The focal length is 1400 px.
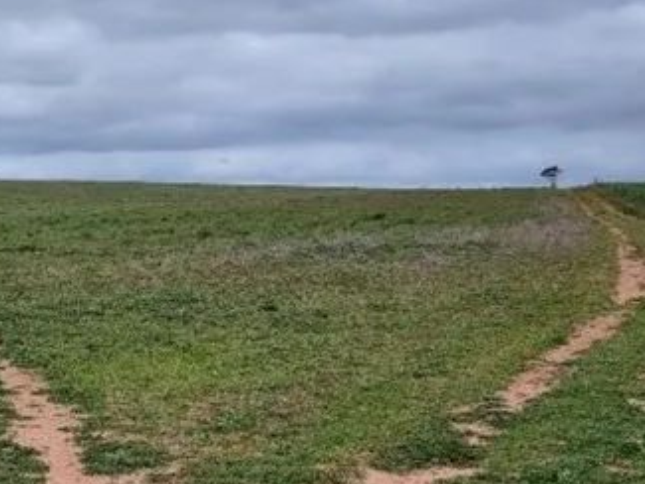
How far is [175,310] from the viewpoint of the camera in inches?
1144

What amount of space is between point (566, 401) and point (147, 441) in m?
6.14

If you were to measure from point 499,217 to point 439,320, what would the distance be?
31.8 metres

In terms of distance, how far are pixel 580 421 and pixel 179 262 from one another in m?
22.7

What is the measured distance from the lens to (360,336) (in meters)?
25.9

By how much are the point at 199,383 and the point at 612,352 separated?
7.50m

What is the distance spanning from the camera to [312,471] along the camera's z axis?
15026 millimetres

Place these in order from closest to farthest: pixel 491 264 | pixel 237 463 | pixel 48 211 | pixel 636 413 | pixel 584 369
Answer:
pixel 237 463 < pixel 636 413 < pixel 584 369 < pixel 491 264 < pixel 48 211

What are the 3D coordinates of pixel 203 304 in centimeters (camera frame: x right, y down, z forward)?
(-258, 135, 3015)

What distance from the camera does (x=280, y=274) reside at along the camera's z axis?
36478 millimetres

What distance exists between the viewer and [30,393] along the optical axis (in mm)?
19625

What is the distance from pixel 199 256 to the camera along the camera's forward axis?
41.5 meters

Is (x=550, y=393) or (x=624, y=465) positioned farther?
(x=550, y=393)

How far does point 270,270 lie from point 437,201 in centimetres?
4058

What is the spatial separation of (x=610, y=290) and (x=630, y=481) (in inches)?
738

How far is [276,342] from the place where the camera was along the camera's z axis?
24875 mm

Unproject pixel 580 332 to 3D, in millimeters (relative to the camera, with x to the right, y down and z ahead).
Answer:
(4852, 1703, 26414)

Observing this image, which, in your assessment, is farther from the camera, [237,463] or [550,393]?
[550,393]

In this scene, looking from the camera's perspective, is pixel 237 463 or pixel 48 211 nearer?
pixel 237 463

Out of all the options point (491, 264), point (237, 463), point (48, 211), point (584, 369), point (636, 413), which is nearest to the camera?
point (237, 463)

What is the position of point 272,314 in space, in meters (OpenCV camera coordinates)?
(-1.02, 1.49, 28.62)

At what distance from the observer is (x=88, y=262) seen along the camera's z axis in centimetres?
3966

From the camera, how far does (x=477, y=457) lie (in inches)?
627
